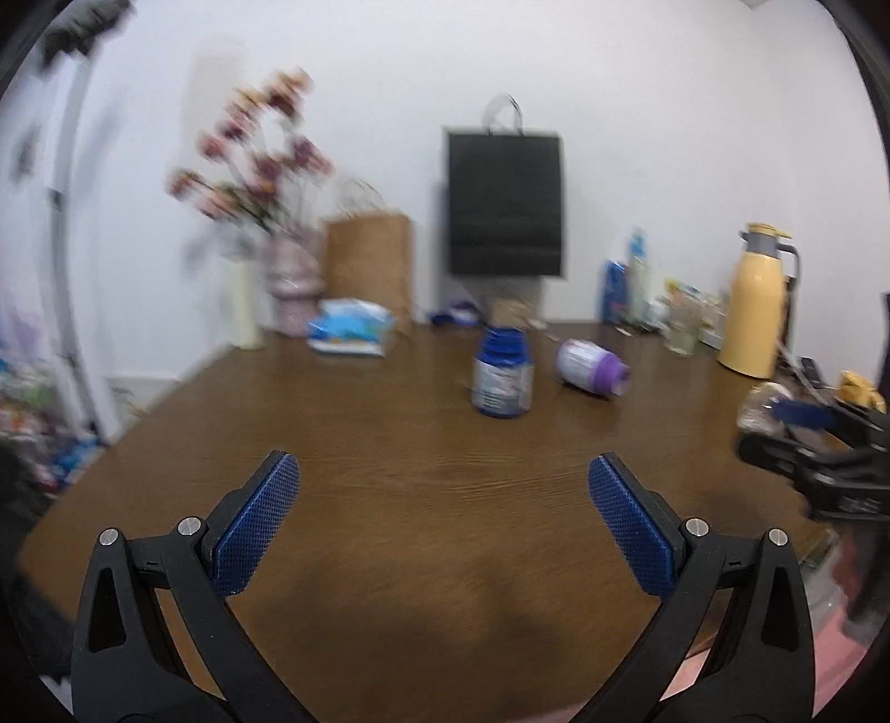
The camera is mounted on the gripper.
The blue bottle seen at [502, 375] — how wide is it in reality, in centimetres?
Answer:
6.8 centimetres
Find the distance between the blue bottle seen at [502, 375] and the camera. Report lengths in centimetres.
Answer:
37.9 centimetres
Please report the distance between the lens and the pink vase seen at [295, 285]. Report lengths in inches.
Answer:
26.6 inches
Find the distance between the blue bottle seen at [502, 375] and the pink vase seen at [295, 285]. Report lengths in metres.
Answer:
0.512 metres
